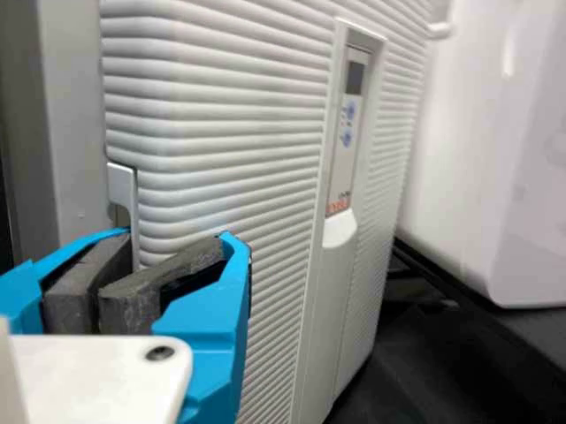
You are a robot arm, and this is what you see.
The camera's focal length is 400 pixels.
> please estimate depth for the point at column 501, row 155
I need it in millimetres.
Approximately 341 millimetres
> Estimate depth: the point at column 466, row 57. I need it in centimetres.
Approximately 37.1 centimetres
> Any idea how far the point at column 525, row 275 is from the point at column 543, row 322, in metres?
Approximately 0.051 metres
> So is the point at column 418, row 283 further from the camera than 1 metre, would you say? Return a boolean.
False
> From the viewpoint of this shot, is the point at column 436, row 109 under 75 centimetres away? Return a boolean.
True
